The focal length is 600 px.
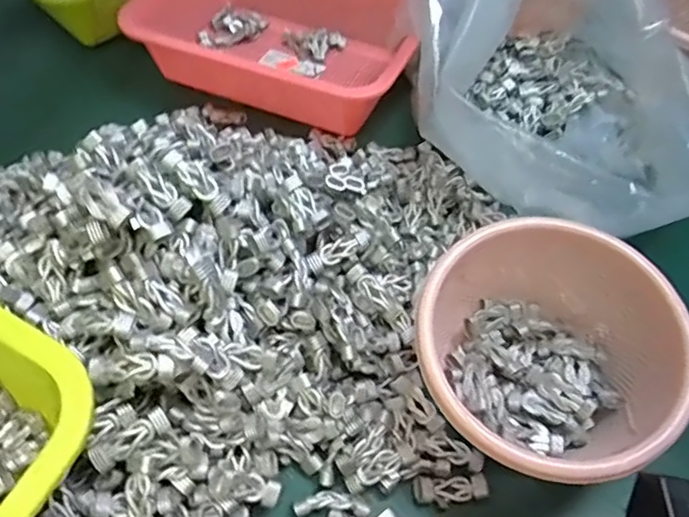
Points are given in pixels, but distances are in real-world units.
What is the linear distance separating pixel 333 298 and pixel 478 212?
5.82 inches

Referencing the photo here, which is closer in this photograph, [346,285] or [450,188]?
[346,285]

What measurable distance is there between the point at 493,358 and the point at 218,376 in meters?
0.176

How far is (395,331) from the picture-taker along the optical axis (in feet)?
1.368

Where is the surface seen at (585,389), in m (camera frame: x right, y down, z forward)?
(0.151, 0.082, 0.378)

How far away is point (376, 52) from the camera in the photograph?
2.030 ft

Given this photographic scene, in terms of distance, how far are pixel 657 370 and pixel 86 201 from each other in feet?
1.154

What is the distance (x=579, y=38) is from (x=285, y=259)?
366 millimetres

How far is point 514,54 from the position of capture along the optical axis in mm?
563

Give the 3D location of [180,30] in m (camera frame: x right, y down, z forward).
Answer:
(-0.159, -0.220, 0.575)

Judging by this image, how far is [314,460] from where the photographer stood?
36.5 cm

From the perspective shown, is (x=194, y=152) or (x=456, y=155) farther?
(x=456, y=155)

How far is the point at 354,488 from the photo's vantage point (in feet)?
1.188

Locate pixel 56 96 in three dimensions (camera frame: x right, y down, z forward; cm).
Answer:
(-27.9, -15.6, 57.2)

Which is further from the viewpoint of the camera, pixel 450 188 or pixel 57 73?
pixel 57 73

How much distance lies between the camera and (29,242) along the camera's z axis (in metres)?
0.344

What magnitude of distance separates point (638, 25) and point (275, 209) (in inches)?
12.99

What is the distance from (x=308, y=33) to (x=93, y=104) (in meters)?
0.228

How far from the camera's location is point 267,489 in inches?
13.61

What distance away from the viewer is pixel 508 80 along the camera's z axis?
1.748 ft

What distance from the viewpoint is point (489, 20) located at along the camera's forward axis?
1.501ft

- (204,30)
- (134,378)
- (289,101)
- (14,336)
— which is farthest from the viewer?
(204,30)

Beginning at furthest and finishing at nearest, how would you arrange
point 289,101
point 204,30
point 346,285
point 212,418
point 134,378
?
point 204,30 > point 289,101 > point 346,285 > point 212,418 > point 134,378
